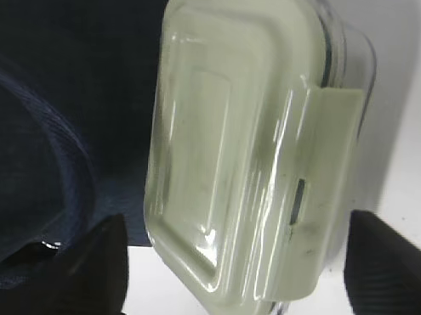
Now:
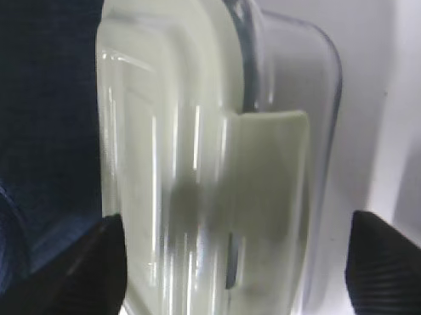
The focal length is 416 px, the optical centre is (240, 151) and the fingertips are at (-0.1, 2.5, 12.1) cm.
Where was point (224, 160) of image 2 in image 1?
[304, 122]
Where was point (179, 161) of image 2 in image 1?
[261, 124]
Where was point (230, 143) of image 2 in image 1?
[311, 110]
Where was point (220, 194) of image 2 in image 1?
[299, 149]
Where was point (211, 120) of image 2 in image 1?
[296, 91]
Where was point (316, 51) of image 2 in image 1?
[358, 50]
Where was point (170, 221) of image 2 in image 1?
[243, 173]
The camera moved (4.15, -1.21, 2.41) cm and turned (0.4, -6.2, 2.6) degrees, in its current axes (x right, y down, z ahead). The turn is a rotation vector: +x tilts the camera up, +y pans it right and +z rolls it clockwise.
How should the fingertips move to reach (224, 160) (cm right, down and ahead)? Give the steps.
In image 1: (304, 122)
Lens distortion: small
Corrected for the turn = (304, 122) rotated by (-0.4, 6.2, -2.6) degrees = (350, 120)
Disparity in x = 350 − 224 = 126 px
Pixels from centre = 350 − 240 = 110 px
Depth = (focal length × move right − pixels from centre × move ahead) ÷ disparity = (416 × 4.15 − 110 × 2.41) ÷ 126 = (1726.4 − 265.1) ÷ 126 = 1461.3 ÷ 126 = 11.6 cm
Right of the camera = (x − centre x) × depth ÷ focal length = (224 − 240) × 11.6 ÷ 416 = -0.4 cm
Down from the camera = (y − centre y) × depth ÷ focal length = (160 − 151) × 11.6 ÷ 416 = 0.3 cm
Offset = (right, down, depth) − fingertips = (-0.4, 0.3, 11.6) − (-0.1, 2.5, 12.1) = (-0.3, -2.2, -0.5) cm
Is that point where the fingertips would close? no
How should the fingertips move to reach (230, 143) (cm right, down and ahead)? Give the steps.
In image 1: (311, 110)
Lens distortion: small
Corrected for the turn = (311, 110) rotated by (-0.4, 6.2, -2.6) degrees = (356, 108)
Disparity in x = 356 − 230 = 126 px
Pixels from centre = 356 − 240 = 116 px
Depth = (focal length × move right − pixels from centre × move ahead) ÷ disparity = (416 × 4.15 − 116 × 2.41) ÷ 126 = (1726.4 − 279.56) ÷ 126 = 1446.84 ÷ 126 = 11.5 cm
Right of the camera = (x − centre x) × depth ÷ focal length = (230 − 240) × 11.5 ÷ 416 = -0.3 cm
Down from the camera = (y − centre y) × depth ÷ focal length = (143 − 151) × 11.5 ÷ 416 = -0.2 cm
Offset = (right, down, depth) − fingertips = (-0.3, -0.2, 11.5) − (-0.1, 2.5, 12.1) = (-0.2, -2.7, -0.6) cm
Is that point where the fingertips would close? no
